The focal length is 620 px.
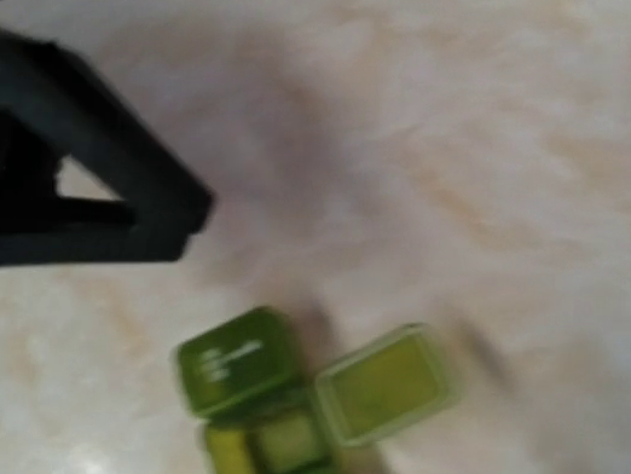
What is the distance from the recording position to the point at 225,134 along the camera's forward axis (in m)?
0.29

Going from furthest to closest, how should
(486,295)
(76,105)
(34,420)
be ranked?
(34,420), (486,295), (76,105)

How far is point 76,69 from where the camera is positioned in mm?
193

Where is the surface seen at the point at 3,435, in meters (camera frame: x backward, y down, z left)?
(-0.243, 0.085, 0.135)

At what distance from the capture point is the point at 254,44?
0.32 meters

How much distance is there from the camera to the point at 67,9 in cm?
39.2

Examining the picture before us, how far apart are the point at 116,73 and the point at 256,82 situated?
9.3 cm

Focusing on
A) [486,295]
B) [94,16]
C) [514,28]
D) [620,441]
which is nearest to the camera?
[620,441]

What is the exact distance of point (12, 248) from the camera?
0.524 feet

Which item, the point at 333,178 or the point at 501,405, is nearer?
the point at 501,405

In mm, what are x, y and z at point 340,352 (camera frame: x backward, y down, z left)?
(-223, 42, -9)

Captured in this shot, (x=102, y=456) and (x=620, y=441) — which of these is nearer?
(x=620, y=441)

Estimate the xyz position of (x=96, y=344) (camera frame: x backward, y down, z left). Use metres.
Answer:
(-0.253, 0.045, 0.094)

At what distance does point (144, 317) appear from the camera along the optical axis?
253 mm

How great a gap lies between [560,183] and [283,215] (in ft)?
0.37

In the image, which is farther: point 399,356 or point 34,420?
point 34,420

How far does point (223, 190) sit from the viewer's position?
275mm

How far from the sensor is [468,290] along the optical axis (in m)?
0.22

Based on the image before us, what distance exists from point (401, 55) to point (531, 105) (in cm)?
6.9

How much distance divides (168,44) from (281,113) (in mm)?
99

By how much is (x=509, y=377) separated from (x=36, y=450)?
0.19m

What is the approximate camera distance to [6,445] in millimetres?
240

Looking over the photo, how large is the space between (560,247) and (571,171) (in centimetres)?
3.5
